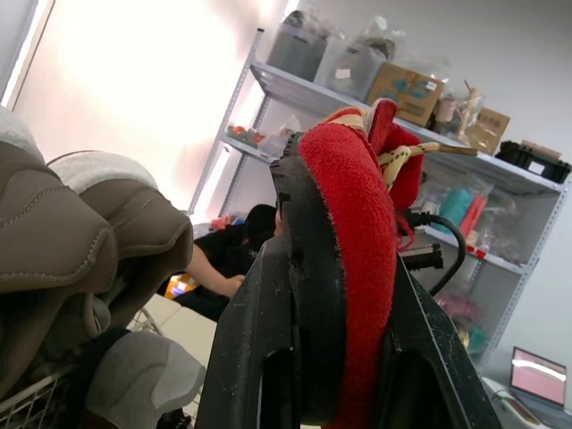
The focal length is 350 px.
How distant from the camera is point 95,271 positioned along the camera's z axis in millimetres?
132

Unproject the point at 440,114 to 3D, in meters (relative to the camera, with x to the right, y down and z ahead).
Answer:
(0.720, -0.466, 1.658)

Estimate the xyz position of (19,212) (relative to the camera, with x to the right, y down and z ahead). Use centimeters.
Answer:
(-9.2, 0.0, 11.9)

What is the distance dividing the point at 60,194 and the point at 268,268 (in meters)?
0.107

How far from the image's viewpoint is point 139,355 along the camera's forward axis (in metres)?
0.189

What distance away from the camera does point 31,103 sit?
0.935 metres

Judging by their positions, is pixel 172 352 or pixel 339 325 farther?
pixel 172 352

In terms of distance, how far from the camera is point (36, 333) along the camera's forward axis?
15.0cm

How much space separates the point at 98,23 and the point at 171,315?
2.962 ft

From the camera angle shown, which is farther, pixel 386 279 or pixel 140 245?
pixel 140 245

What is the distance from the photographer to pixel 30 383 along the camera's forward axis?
0.573ft

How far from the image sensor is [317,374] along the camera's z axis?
0.061m

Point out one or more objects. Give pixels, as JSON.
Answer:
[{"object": "cardboard box", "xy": [407, 89]}]

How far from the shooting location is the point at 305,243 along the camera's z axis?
0.210 ft

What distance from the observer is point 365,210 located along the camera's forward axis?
6.2 cm

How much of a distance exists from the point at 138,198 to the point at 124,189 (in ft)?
0.035

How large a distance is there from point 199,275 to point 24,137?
0.998 m

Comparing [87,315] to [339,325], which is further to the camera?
[87,315]
